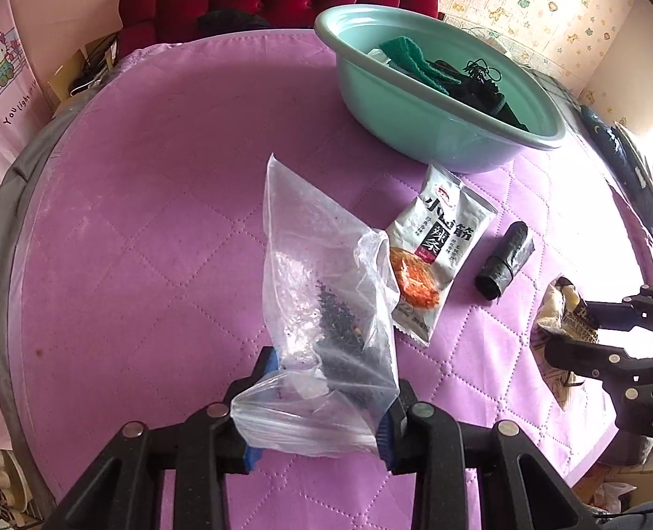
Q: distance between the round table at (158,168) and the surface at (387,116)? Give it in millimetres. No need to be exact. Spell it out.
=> One hundred ninety-six millimetres.
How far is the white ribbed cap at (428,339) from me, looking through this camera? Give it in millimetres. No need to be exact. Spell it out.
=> No white ribbed cap in view.
